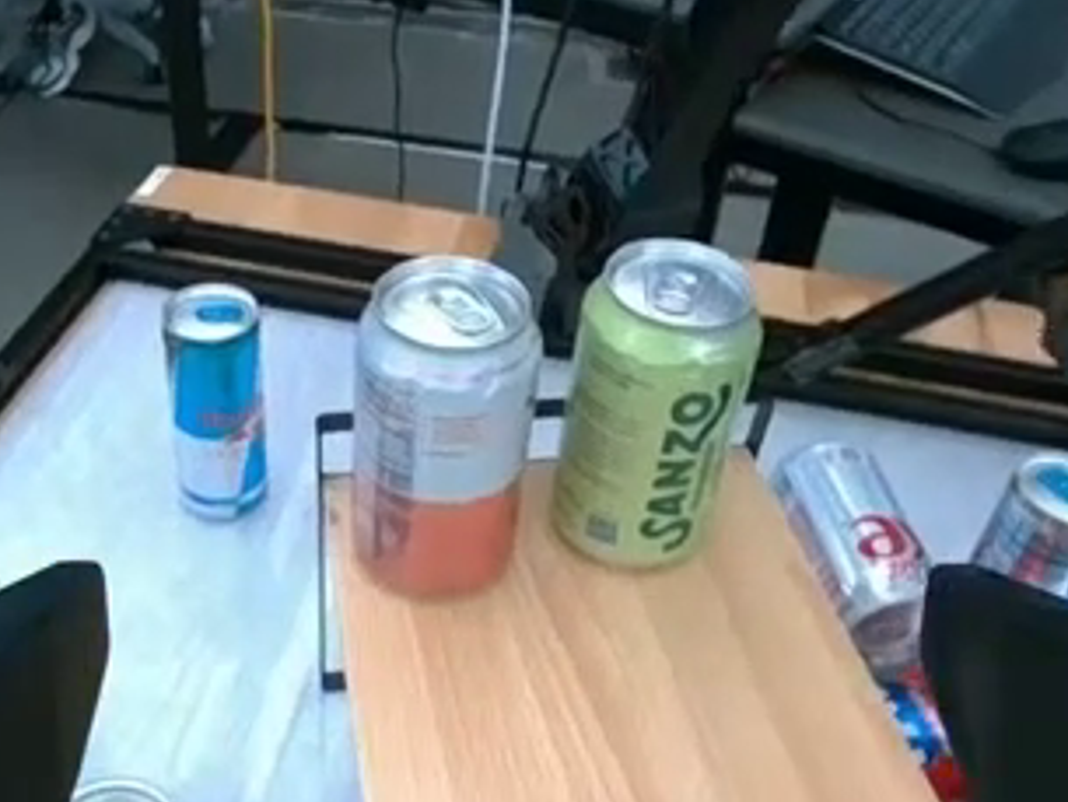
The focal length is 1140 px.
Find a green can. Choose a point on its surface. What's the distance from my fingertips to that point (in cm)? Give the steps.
Where the fingertips would meet: pixel (507, 608), depth ≈ 11.0 cm
Green can: pixel (667, 316), depth ≈ 39.1 cm
Ahead = object depth − fingertip depth = 39.1 − 11.0 = 28.1 cm
Right of the fingertips ≈ 8.1 cm
Down from the fingertips ≈ -5.1 cm
Straight-line distance = √(ahead² + right² + down²) = √(28.1² + 8.1² + (-5.1)²) = 29.7 cm
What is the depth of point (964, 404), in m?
0.77
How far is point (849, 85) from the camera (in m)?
1.02
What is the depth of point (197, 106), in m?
2.49
